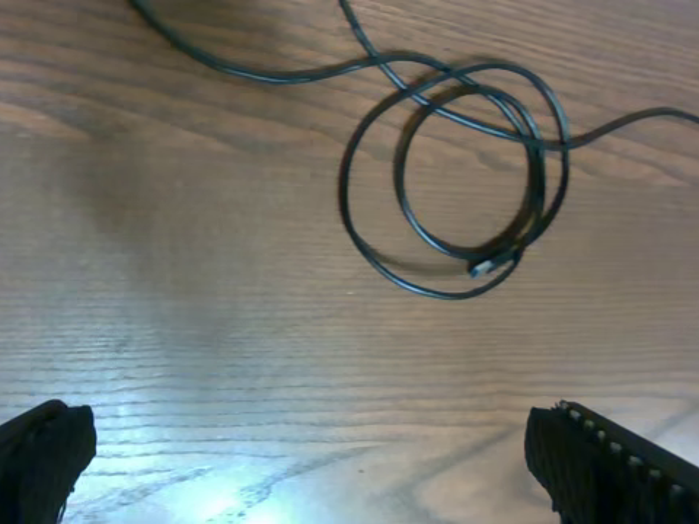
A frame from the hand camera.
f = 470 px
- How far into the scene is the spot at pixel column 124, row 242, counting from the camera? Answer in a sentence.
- The range from the camera to the spot at pixel column 124, row 242 is 0.243m.
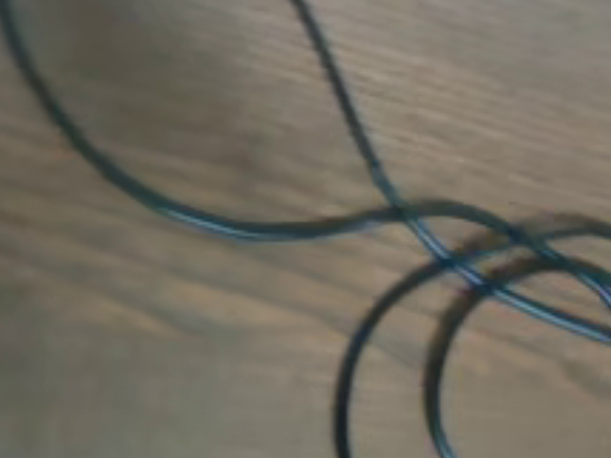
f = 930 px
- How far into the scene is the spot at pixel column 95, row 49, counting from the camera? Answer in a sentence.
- The range from the camera to the spot at pixel column 95, row 49 is 0.360m.
